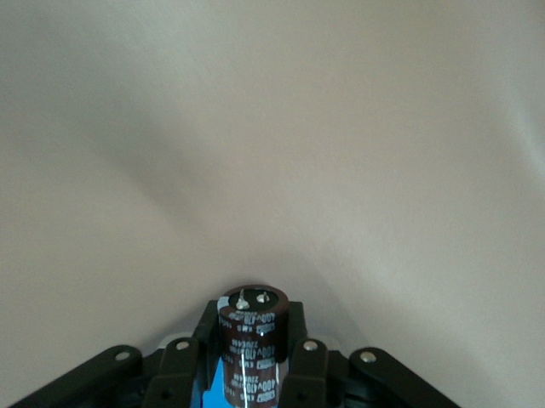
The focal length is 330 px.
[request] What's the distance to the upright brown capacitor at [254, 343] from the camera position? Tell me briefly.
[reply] Approximately 12.9 centimeters.
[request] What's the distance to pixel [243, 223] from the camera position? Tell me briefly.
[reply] Approximately 30.6 centimeters.
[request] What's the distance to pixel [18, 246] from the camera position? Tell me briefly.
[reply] Approximately 28.9 centimeters.
